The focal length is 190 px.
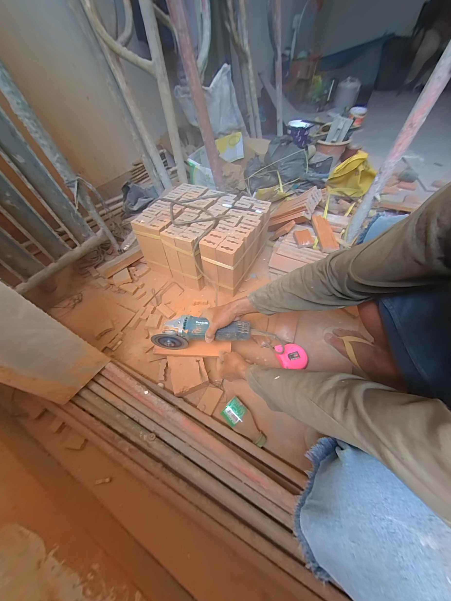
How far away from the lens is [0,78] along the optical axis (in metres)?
0.462

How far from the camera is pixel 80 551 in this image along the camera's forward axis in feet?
1.030

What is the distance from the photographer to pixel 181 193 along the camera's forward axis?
79.6 centimetres

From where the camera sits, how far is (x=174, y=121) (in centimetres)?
82.8

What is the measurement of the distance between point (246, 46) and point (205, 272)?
1.631 meters

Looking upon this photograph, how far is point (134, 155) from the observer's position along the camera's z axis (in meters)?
1.153

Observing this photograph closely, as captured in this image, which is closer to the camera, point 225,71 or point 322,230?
point 322,230

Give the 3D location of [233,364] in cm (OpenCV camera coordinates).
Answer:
(1.9, 15.7, 47.3)

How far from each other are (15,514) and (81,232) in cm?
76.7

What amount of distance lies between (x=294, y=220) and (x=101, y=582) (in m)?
1.065

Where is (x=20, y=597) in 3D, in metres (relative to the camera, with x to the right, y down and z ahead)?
(-0.235, 0.340, 0.220)

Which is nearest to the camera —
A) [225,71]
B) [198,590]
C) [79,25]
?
[198,590]

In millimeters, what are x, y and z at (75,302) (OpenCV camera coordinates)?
(-585, 9, 749)

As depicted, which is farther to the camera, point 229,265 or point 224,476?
point 229,265

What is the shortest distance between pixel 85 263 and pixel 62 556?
90.3 cm

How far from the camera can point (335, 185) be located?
105.6 cm

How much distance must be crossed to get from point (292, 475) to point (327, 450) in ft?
0.834

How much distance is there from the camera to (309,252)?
78.3cm

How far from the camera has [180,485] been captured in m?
0.426

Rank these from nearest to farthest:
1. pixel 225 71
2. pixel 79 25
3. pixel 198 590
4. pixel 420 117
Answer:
pixel 198 590, pixel 420 117, pixel 79 25, pixel 225 71

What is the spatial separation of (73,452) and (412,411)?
0.708 meters

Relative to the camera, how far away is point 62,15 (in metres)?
0.667

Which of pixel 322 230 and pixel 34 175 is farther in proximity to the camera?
pixel 322 230
